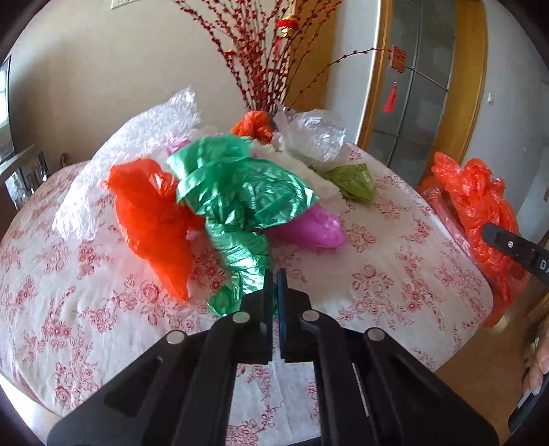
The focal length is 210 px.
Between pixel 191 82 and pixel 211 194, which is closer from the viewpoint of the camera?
pixel 211 194

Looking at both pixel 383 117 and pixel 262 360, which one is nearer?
pixel 262 360

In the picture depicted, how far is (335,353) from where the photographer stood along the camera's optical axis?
2.21 inches

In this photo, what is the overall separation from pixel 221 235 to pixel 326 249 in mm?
93

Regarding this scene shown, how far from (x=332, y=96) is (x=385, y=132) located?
27.24 inches

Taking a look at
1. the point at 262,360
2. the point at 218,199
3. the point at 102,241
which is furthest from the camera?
the point at 102,241

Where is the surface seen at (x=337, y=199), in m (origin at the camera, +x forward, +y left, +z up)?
(0.222, -0.070, 0.027)

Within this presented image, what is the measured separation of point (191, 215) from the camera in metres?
0.156

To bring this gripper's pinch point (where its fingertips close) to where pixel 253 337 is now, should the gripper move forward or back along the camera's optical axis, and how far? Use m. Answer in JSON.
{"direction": "back", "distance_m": 0.061}

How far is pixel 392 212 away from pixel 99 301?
31.7cm

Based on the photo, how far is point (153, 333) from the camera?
4.05 inches

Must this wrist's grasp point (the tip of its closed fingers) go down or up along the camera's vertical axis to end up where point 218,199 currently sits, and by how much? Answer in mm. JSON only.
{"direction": "up", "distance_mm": 50}

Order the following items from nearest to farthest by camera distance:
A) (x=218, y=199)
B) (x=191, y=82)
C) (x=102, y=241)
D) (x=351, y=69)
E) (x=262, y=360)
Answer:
(x=262, y=360)
(x=218, y=199)
(x=102, y=241)
(x=191, y=82)
(x=351, y=69)

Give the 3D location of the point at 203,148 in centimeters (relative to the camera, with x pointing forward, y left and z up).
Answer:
(13.5, 4.8, 5.3)

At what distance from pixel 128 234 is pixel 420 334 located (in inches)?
8.54

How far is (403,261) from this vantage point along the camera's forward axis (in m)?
0.175

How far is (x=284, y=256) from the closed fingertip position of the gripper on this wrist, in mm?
39

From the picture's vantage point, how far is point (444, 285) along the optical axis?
0.153 metres

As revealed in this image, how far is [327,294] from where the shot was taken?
0.143m

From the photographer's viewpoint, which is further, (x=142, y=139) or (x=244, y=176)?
(x=142, y=139)

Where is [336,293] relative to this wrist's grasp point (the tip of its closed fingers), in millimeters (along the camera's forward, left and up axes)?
(13, -47, -16)

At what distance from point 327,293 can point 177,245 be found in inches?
4.36

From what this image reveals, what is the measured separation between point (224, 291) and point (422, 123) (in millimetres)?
1697

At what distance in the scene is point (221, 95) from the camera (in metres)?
0.635

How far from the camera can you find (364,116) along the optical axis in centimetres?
75.8

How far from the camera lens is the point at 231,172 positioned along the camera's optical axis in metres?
0.132

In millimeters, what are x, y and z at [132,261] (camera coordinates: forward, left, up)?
(142, 114, -30)
